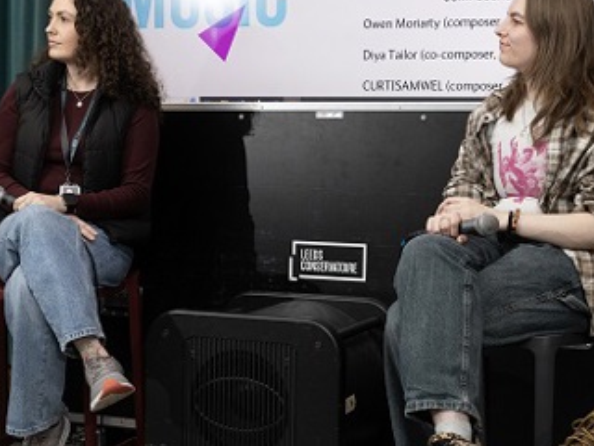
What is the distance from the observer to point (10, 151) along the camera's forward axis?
284cm

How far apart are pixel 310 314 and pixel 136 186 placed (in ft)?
1.95

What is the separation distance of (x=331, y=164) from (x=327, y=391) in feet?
2.46

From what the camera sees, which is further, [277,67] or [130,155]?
[277,67]

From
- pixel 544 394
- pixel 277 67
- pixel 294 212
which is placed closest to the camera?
pixel 544 394

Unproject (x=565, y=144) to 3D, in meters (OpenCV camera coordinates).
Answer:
(0.51, -0.15, 2.20)

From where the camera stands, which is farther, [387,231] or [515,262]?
[387,231]

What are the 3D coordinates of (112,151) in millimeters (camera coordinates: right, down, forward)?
(-431, -167, 2775)

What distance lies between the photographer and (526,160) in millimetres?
2264

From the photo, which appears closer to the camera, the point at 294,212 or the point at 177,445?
the point at 177,445

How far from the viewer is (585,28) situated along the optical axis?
88.4 inches

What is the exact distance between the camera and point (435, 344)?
198cm

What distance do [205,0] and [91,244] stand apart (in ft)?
4.36

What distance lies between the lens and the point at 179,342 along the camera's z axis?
2422 mm

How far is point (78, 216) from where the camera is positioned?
2662mm

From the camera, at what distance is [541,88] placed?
2.26 m

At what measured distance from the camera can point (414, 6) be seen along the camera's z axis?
3393 millimetres

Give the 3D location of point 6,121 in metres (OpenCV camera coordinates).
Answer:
(-0.69, -0.24, 2.85)

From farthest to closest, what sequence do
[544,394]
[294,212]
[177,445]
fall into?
[294,212], [177,445], [544,394]

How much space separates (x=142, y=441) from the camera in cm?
283

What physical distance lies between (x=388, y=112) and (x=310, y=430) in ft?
2.82

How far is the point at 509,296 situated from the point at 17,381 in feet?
3.50

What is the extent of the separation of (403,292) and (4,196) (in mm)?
1054
